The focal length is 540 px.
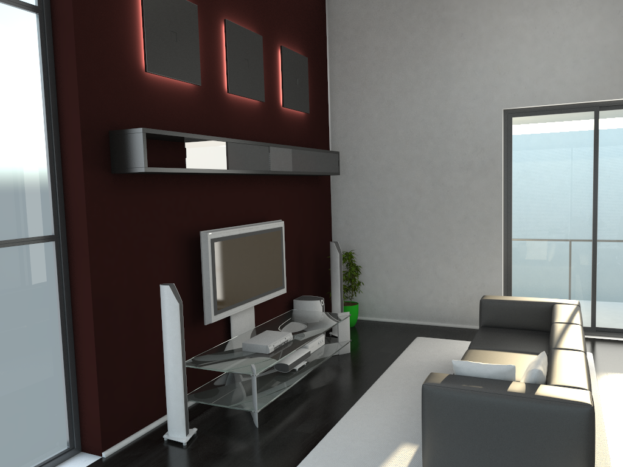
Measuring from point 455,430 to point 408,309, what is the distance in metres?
4.06

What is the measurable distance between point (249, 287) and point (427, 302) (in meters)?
2.83

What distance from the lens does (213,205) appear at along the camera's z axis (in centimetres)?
496

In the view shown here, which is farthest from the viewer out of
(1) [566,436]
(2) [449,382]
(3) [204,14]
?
(3) [204,14]

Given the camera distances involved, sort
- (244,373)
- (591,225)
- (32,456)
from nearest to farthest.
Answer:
1. (32,456)
2. (244,373)
3. (591,225)

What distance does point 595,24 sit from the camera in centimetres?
595

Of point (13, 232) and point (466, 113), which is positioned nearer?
point (13, 232)

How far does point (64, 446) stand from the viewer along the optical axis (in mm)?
3756

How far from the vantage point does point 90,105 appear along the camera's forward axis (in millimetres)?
3661

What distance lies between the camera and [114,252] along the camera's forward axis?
3869mm

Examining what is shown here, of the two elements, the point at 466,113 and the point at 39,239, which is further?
the point at 466,113

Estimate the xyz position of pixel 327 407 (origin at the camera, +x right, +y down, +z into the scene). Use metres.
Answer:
(0.13, 1.46, 4.52)

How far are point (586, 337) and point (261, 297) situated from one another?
3.83 m

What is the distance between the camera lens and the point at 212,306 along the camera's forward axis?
4626 mm

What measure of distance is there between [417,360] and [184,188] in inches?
116

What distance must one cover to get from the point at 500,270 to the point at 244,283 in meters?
3.31

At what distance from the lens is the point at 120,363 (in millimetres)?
3927

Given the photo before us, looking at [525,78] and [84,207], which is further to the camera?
[525,78]

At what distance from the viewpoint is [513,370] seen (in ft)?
10.6

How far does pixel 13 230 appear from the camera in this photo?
11.1 ft

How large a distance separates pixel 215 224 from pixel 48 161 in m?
1.67

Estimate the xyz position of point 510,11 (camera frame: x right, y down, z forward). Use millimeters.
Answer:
(2326, -2596, 6299)

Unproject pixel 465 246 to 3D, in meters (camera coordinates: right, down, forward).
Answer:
(1.93, 0.16, 6.76)
